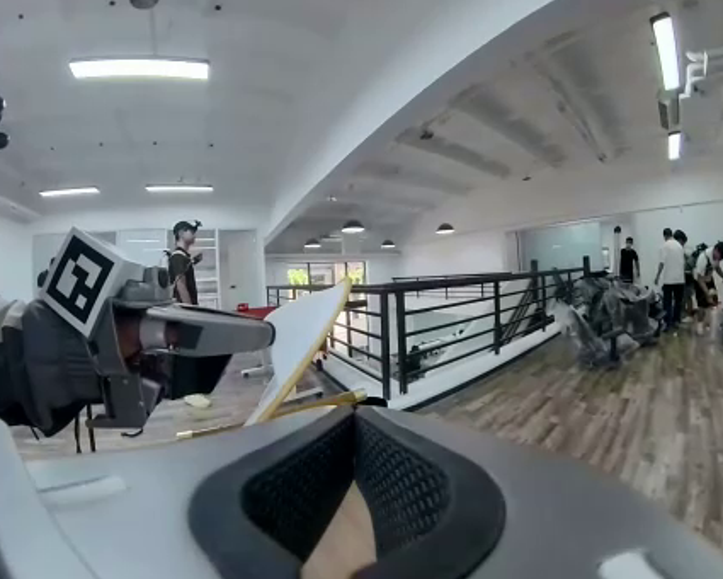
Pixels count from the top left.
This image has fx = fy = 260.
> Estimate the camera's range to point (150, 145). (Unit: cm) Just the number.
346.5
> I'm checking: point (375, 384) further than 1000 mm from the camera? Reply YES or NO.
YES
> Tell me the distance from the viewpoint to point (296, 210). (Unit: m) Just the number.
3.729
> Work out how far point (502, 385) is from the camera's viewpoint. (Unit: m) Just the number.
2.154
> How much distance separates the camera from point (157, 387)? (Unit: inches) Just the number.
7.0
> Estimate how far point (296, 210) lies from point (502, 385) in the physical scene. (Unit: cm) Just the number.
349.8
